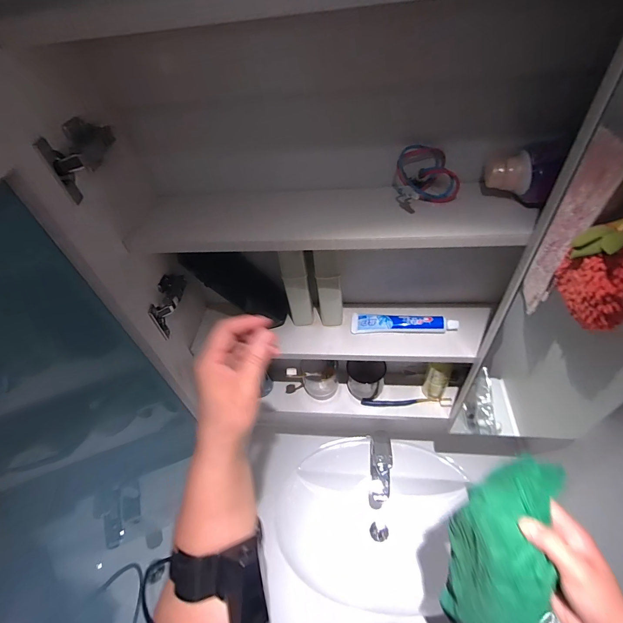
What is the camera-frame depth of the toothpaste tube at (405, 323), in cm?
58.7
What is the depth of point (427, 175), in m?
0.401
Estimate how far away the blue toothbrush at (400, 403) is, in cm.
72.9
